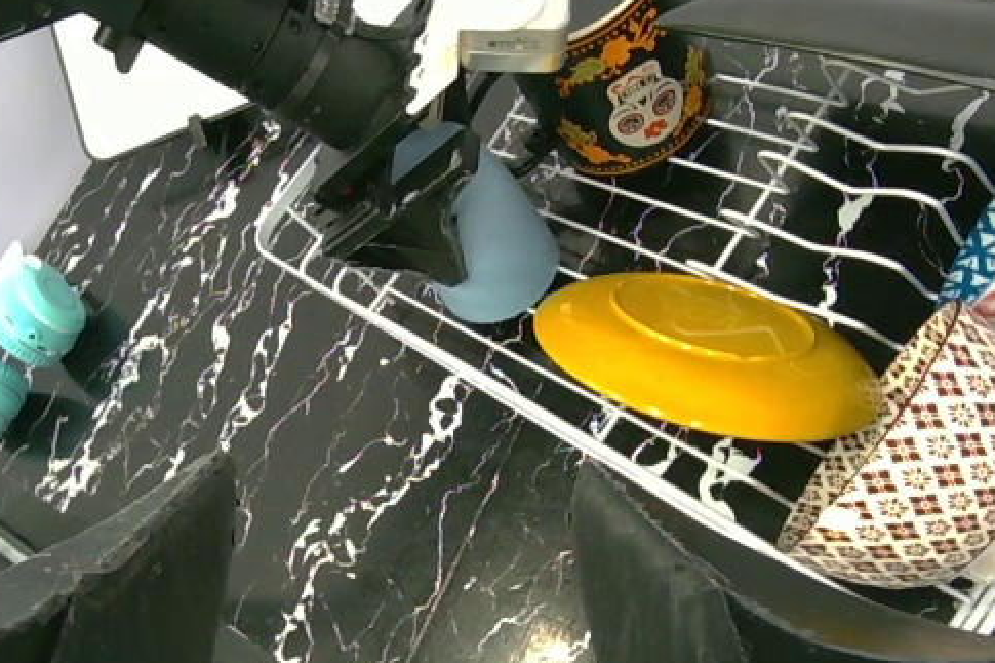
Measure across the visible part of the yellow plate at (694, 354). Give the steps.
Actual size ≈ 14.3 cm
Edge pixels: (538, 313), (879, 398)
Apparent size = √((879 - 538)² + (398 - 313)²) = 351 px
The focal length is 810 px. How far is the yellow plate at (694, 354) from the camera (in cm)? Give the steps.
Distance from the camera = focal length × actual size / apparent size = 810 × 14.3 / 351 = 33.0 cm
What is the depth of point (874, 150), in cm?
43.8
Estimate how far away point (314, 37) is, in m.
0.334
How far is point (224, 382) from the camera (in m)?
0.604
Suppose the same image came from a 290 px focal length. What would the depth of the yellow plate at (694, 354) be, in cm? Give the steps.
Distance from the camera = focal length × actual size / apparent size = 290 × 14.3 / 351 = 11.8 cm
